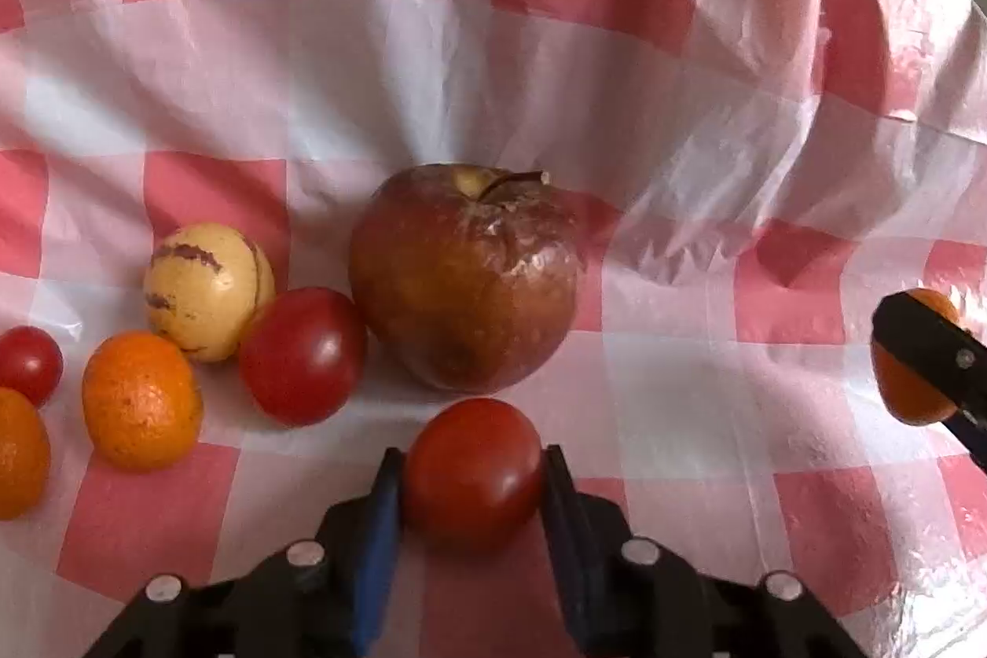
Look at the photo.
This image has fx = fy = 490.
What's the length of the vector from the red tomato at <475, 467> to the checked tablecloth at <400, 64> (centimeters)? about 10.7 centimeters
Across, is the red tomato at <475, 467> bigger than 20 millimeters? yes
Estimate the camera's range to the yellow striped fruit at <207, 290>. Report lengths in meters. about 0.119 meters
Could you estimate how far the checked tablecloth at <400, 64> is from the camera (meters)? about 0.117 meters
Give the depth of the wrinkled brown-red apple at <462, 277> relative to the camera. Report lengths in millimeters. about 110 millimeters
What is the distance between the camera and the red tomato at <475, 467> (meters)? about 0.106 meters
